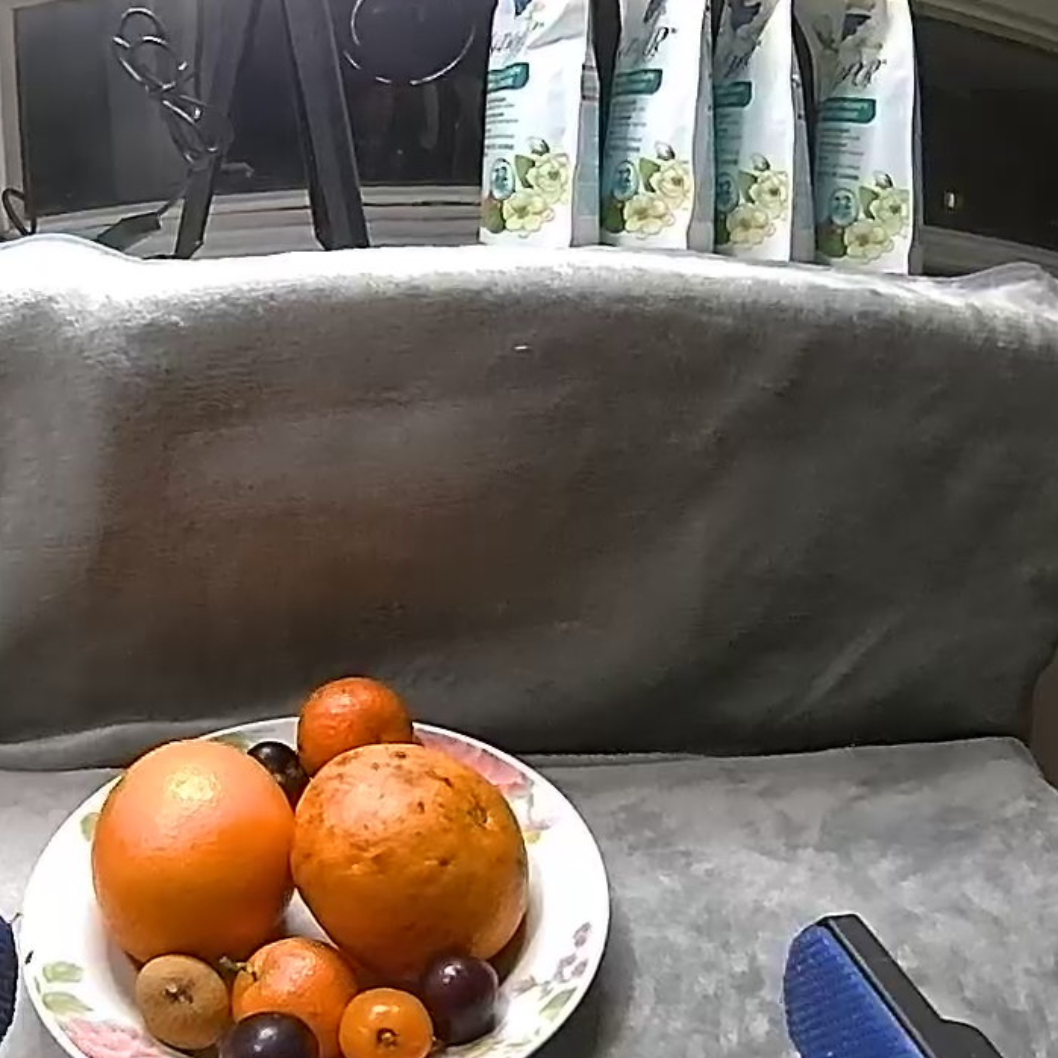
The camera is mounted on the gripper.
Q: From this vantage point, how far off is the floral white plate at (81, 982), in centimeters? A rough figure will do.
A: 25 cm
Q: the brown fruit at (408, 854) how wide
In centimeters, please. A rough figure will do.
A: 7 cm
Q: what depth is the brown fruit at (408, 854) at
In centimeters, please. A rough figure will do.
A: 24 cm
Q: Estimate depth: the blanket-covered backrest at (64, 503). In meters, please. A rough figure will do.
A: 0.33 m
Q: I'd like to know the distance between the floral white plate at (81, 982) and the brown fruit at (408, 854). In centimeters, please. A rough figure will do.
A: 11 cm
